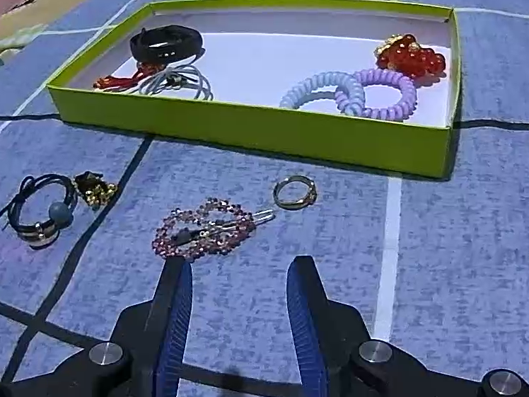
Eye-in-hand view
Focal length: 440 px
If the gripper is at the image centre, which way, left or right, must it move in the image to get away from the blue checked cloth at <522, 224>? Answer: left
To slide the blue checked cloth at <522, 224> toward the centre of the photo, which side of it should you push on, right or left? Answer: right
